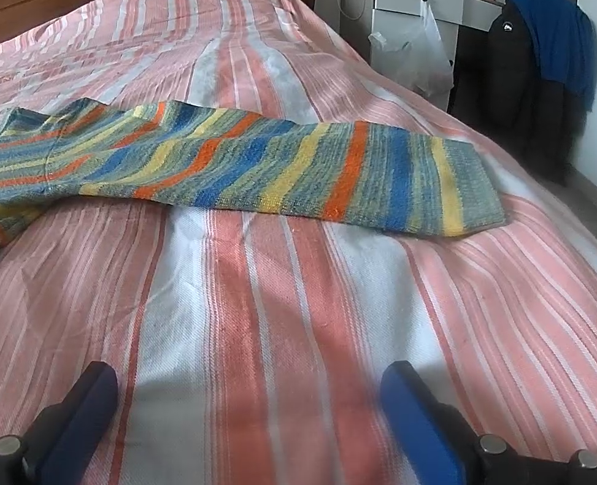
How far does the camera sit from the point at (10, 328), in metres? 0.102 metres
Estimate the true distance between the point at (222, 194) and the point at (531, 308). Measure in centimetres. 14.3 centimetres
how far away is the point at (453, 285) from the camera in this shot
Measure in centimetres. 13.6 centimetres
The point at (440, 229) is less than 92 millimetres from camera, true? No
